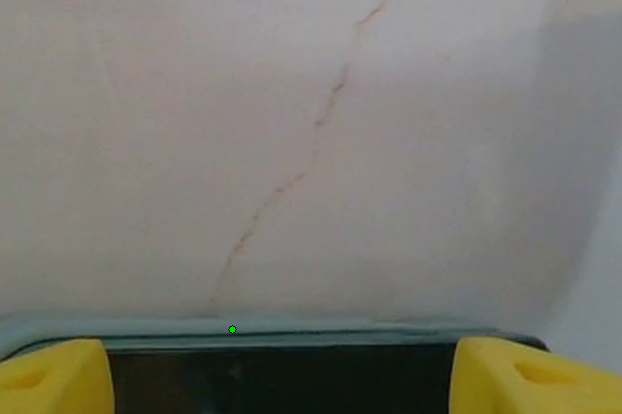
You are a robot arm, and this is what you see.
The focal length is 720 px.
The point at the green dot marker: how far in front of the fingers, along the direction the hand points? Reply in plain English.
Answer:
Around 3.5 cm forward.
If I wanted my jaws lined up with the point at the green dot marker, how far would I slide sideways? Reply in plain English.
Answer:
0.9 cm to the left to line up with the point at the green dot marker.
